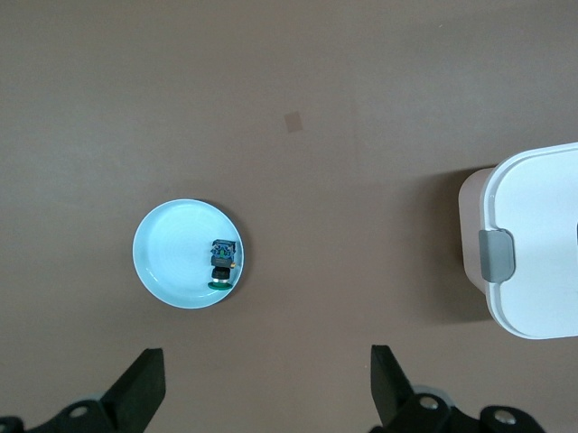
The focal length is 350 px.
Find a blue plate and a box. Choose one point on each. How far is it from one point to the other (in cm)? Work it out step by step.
Blue plate: at (176, 262), depth ~ 59.0 cm
Box: at (533, 244), depth ~ 41.1 cm
Gap in the image plane ~ 48.3 cm
Depth gap = 59.0 - 41.1 = 17.9 cm
Distance = sqrt(gap in the image plane**2 + depth gap**2) = sqrt(48.3**2 + 17.9**2) = 51.5 cm
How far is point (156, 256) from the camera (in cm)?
59.0
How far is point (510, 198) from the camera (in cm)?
40.6
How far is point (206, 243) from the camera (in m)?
0.584
